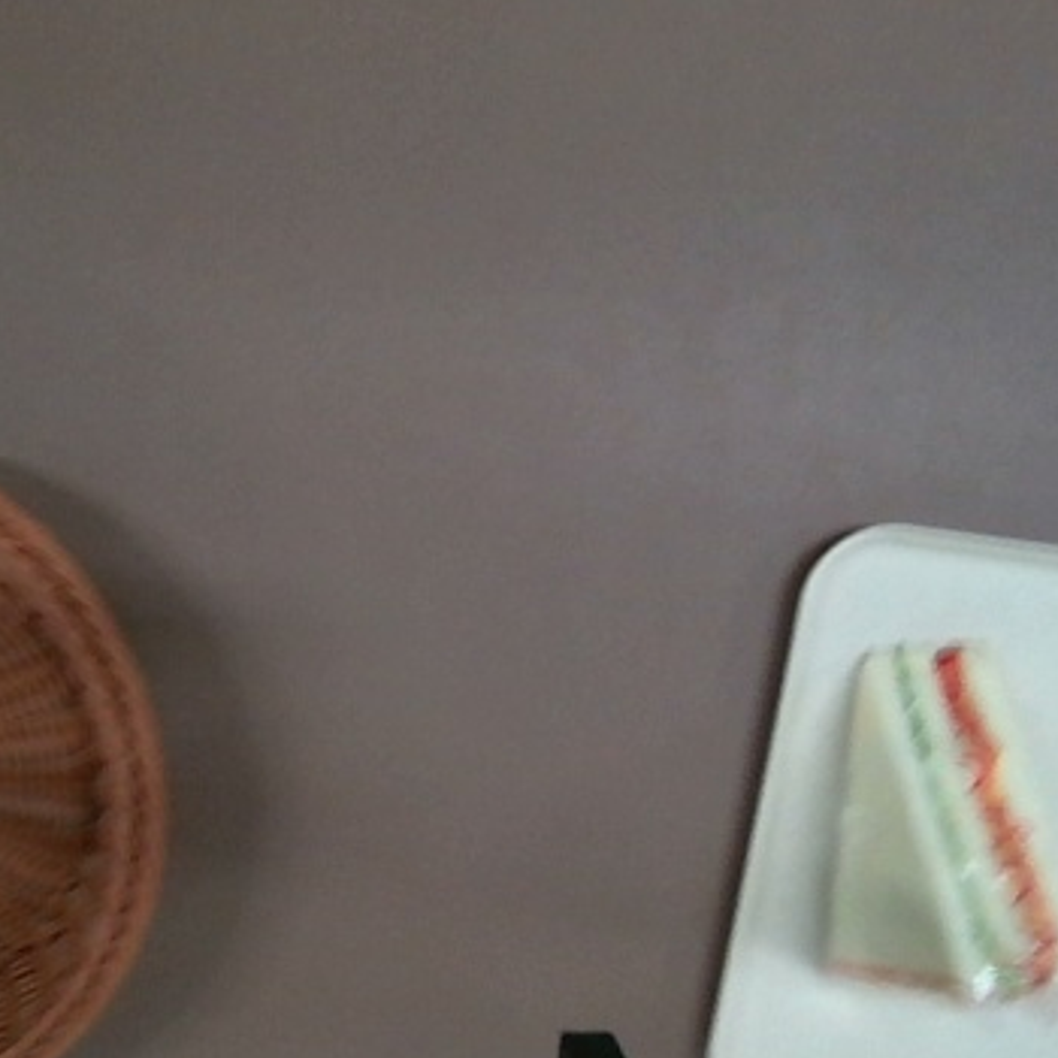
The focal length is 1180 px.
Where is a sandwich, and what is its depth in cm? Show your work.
Position in the image: (944, 832)
Opposite edges: (839, 818), (1036, 828)
Size in pixels = √((1036 − 839)² + (828 − 818)²) = 197 px
Physical size ≈ 7.6 cm
Distance = focal length × physical size / size in pixels = 1180 × 7.6 / 197 = 45.5 cm
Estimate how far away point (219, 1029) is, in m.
0.528
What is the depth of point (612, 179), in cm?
46.0
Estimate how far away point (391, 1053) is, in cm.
52.6
